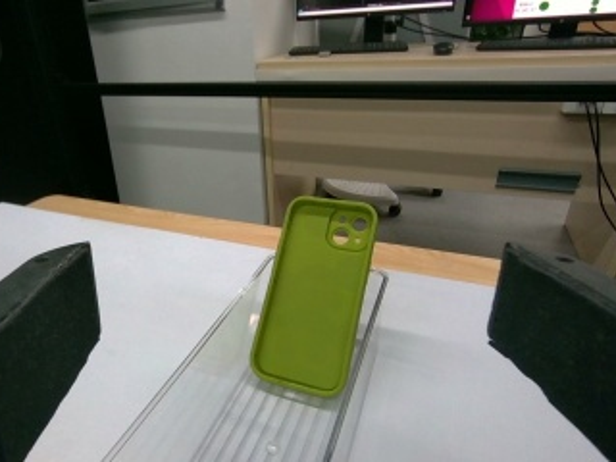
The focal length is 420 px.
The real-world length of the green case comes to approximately fifteen centimetres.
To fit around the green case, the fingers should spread seven centimetres.
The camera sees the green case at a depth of thirty-three centimetres.
